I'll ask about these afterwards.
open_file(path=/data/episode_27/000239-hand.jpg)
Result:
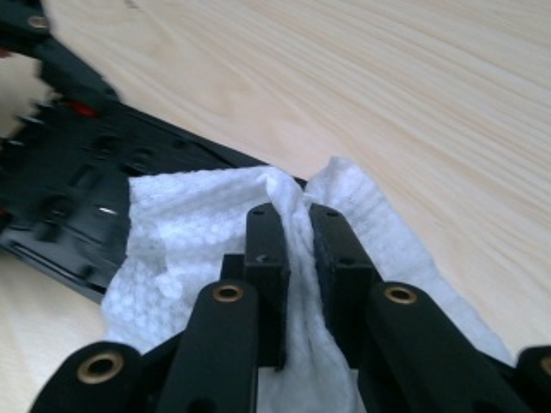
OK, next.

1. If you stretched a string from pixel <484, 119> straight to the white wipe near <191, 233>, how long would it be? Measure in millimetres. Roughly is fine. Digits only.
162
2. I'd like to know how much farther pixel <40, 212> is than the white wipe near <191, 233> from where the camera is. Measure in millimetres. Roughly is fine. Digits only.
29
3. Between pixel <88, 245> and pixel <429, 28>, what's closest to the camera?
pixel <88, 245>
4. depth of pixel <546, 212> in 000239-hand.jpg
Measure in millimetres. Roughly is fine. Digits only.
154
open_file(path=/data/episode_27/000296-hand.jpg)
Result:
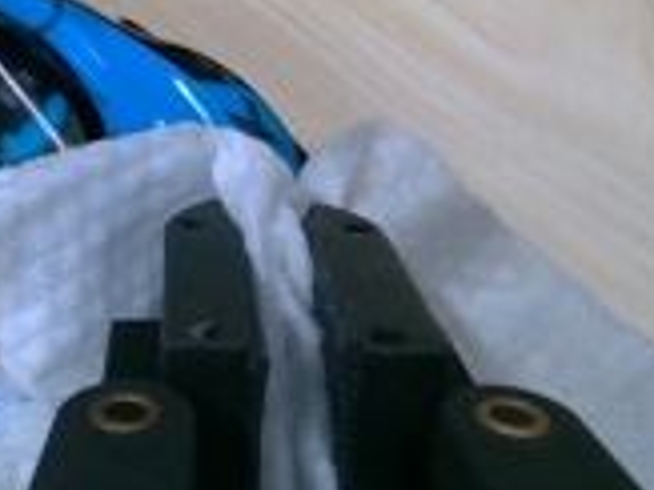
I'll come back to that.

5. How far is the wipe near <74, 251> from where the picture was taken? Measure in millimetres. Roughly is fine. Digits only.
93
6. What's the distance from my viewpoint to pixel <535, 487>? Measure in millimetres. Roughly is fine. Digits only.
63
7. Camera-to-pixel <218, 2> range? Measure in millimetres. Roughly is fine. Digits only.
162
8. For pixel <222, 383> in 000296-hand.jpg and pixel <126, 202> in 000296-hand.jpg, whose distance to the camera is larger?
pixel <126, 202> in 000296-hand.jpg
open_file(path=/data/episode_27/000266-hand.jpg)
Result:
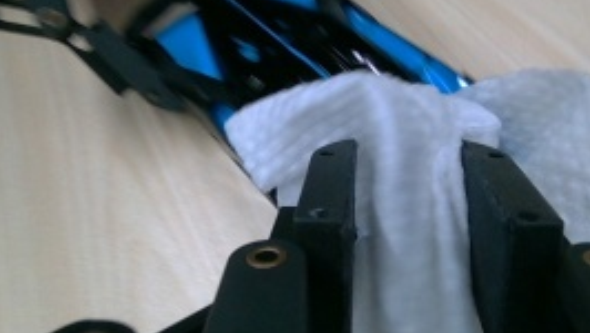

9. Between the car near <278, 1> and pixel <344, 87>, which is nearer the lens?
pixel <344, 87>
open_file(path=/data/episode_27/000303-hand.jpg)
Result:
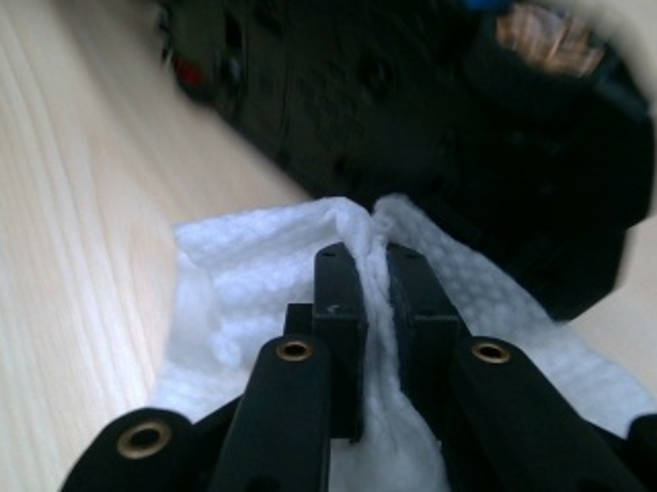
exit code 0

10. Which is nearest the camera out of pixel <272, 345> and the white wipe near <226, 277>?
pixel <272, 345>
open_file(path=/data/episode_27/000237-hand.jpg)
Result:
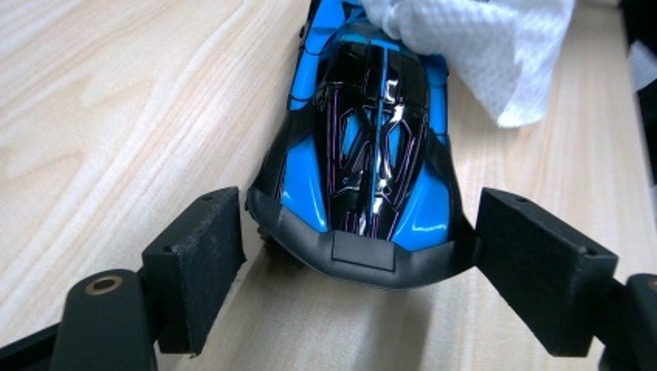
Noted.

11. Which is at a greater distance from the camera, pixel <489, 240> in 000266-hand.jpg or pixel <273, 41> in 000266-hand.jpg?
pixel <273, 41> in 000266-hand.jpg
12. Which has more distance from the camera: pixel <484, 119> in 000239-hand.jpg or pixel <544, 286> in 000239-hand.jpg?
pixel <484, 119> in 000239-hand.jpg
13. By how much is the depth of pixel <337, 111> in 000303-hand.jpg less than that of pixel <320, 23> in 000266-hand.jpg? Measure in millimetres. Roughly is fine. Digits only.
66
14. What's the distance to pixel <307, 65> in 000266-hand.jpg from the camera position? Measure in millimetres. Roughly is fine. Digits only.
149
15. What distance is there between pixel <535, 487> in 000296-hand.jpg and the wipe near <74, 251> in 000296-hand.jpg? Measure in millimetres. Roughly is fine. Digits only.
54
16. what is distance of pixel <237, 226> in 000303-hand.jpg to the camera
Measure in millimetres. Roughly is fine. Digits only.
91
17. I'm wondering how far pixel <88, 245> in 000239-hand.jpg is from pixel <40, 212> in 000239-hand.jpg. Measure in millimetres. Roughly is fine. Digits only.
21
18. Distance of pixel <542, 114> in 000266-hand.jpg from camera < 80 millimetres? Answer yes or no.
No
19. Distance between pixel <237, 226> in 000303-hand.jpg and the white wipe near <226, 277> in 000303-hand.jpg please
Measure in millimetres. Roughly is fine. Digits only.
11
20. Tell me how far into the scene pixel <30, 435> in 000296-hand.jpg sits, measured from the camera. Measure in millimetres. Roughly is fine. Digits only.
89
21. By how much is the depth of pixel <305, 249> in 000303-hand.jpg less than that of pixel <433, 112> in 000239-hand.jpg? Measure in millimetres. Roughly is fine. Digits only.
99
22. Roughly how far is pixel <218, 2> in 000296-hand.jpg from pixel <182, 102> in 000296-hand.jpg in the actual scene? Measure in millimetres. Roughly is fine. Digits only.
55
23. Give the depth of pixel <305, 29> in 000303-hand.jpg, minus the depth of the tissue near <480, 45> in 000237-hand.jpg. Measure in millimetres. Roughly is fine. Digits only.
-44
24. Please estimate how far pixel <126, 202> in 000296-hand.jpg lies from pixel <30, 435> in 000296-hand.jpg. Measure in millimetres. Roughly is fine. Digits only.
28
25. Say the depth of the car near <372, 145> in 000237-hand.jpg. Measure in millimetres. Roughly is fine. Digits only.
94
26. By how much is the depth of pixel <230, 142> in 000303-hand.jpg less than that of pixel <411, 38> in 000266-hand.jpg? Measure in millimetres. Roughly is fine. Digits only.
30
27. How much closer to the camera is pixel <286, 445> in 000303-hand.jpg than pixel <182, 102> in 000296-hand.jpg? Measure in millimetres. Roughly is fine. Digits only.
64
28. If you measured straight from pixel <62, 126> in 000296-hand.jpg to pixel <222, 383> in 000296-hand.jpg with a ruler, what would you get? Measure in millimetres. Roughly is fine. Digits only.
68
